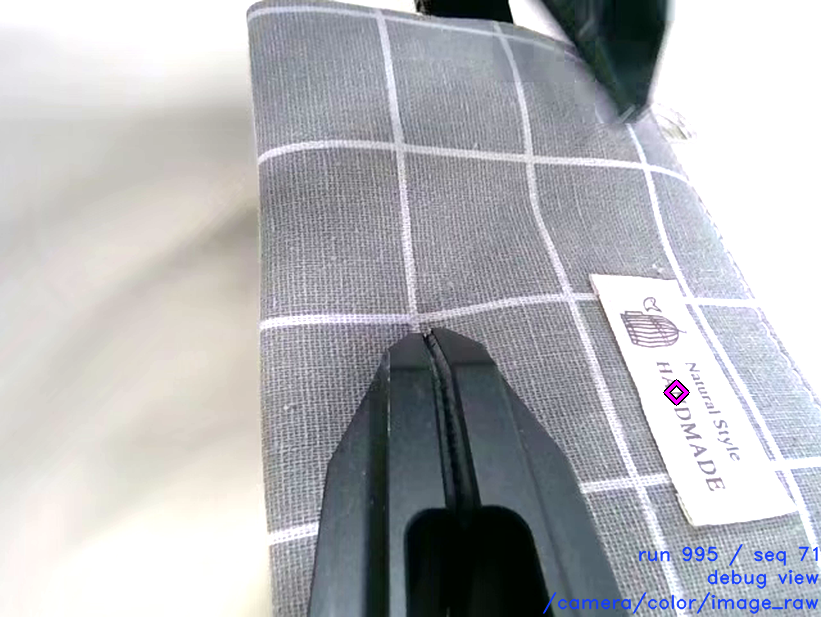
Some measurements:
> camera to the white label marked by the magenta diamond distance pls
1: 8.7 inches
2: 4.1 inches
2
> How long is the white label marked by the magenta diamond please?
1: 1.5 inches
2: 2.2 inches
2
